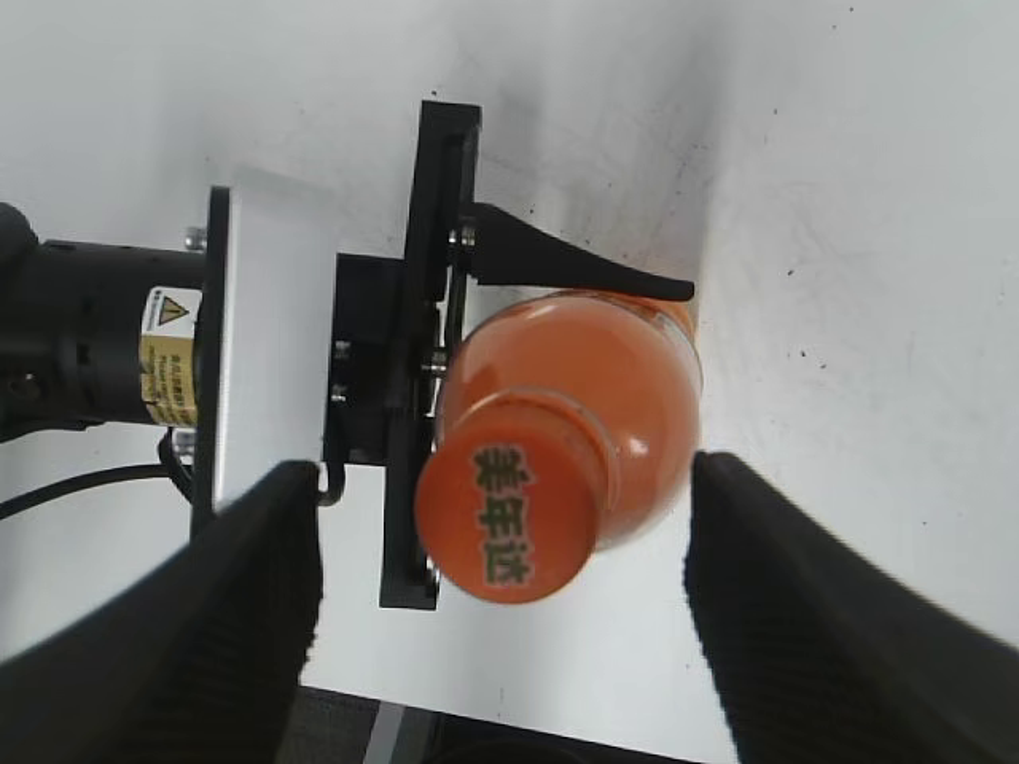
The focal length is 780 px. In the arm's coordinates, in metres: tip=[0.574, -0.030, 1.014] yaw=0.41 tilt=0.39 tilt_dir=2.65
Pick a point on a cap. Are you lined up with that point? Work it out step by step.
Cap: at (510, 518)
Spot straight below the gripper: (505, 516)
Error right in the picture: about 0.000 m
Error up in the picture: about 0.001 m
Picture right, in the arm's axes = (cos(yaw), sin(yaw)) = (cos(0.41), sin(0.41)) = (0.917, 0.399)
Picture up, in the arm's axes = (-sin(yaw), cos(yaw)) = (-0.399, 0.917)
Move = error right * picture right + error up * picture up = 0.000 * (0.917, 0.399) + 0.001 * (-0.399, 0.917) = (0.000, 0.001) m
New position = tip + move = (0.574, -0.030) + (0.000, 0.001) = (0.574, -0.029) m
Length of the move = sqrt(0.000^2 + 0.001^2) = 0.001 m
Lined up (within 0.02 m)? 0.001 < 0.02, so yes
